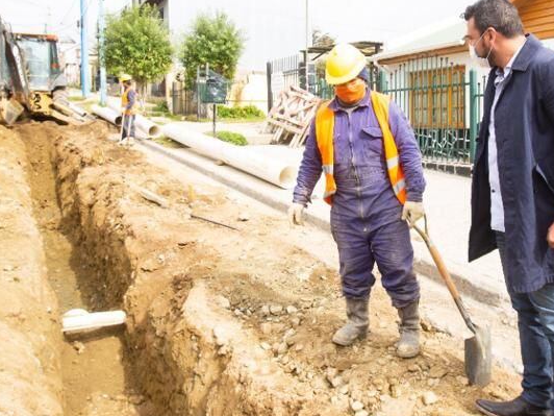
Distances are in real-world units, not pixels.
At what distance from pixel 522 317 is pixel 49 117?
17.1 meters

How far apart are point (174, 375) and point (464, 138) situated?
807 centimetres

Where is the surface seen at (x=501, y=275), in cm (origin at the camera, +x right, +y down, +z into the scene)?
(193, 58, 488)

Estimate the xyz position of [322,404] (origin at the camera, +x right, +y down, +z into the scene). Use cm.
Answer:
(24, 100, 305)

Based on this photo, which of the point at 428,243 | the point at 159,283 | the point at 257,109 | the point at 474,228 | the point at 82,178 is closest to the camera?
the point at 474,228

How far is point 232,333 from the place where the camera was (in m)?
4.05

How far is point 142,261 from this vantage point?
5860 millimetres

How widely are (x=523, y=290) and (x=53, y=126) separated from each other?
16476 mm

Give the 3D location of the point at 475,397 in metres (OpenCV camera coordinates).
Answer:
(0.96, 0.91, 2.79)

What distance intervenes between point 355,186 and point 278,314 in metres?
1.39

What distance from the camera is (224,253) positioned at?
18.3ft

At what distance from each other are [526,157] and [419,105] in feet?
34.6

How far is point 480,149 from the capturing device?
2.55m

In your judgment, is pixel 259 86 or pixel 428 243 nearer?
pixel 428 243

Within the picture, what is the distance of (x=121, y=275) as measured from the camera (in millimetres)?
6429

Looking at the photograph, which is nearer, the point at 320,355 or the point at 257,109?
the point at 320,355

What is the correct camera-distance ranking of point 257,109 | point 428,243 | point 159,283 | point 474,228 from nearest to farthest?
point 474,228, point 428,243, point 159,283, point 257,109

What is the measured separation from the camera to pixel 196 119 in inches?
1014

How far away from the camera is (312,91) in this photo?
16.5m

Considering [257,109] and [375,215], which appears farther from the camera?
[257,109]

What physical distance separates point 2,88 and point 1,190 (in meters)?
9.20

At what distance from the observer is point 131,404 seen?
4955mm

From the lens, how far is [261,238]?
20.3ft
